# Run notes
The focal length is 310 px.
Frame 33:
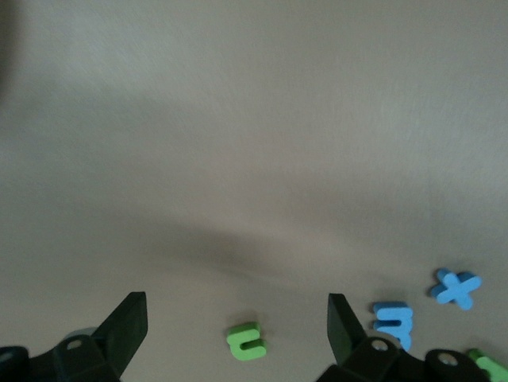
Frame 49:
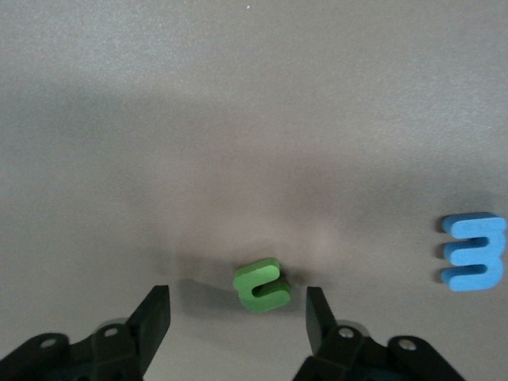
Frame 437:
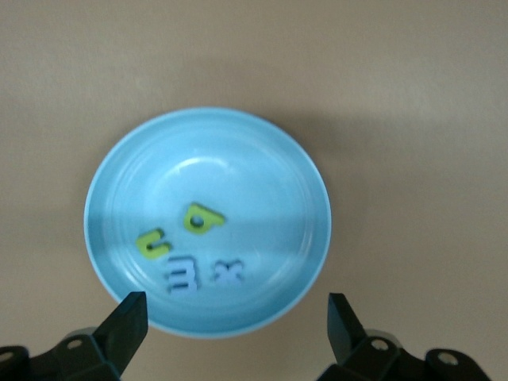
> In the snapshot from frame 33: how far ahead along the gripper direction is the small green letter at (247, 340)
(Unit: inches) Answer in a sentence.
Counting only the direction the gripper points, the small green letter at (247, 340) is ahead of the jaw tips by 2 inches.
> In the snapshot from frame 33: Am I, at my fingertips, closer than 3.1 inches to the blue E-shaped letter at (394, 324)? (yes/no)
No
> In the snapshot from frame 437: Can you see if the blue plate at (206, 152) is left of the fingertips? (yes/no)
Yes
